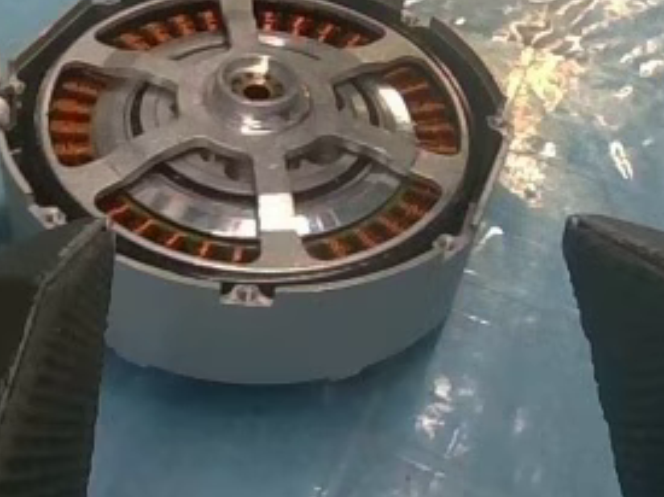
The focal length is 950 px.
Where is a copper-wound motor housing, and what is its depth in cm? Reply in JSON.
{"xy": [283, 141], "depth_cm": 17.4}
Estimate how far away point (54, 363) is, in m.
0.079
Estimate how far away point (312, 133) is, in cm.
17.5
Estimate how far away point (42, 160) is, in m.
0.167
